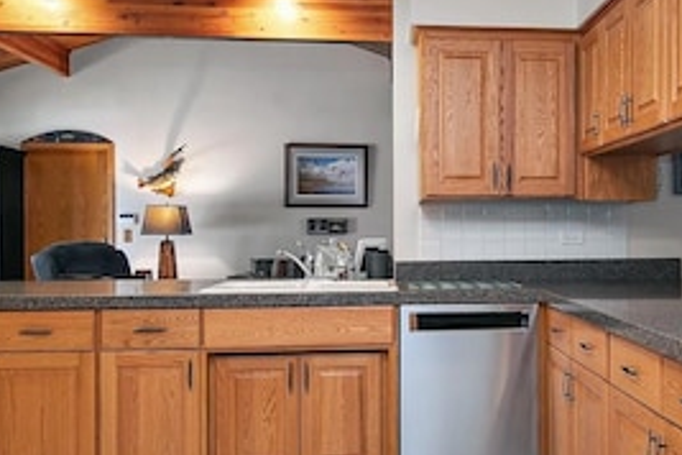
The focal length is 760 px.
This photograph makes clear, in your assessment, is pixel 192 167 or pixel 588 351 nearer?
pixel 588 351

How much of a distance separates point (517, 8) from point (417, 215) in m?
1.09

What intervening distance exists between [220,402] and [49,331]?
0.72 m

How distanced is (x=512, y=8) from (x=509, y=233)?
3.52ft

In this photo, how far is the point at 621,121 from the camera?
289 centimetres

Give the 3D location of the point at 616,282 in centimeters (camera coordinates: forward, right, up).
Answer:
(355, 136, -27)

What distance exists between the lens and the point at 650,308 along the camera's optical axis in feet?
7.49

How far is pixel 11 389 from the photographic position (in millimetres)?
3215

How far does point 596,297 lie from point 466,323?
2.06ft

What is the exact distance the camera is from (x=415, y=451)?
10.4 feet

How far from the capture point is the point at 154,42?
7921mm

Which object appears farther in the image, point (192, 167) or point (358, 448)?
point (192, 167)

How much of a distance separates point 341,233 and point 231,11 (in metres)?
3.83

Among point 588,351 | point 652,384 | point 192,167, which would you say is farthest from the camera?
point 192,167

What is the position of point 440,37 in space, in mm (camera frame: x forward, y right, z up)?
(3503, 479, 875)

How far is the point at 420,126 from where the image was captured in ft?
11.4

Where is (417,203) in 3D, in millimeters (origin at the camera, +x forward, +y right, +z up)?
(3720, 396, 117)

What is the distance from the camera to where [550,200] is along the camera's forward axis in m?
3.60

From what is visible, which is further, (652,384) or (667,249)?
(667,249)

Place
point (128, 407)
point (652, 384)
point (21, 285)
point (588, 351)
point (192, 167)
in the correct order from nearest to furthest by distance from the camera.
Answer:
point (652, 384), point (588, 351), point (128, 407), point (21, 285), point (192, 167)

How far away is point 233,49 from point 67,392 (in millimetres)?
5206

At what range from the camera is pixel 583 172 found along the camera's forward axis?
11.2ft

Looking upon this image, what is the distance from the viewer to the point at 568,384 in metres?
2.76
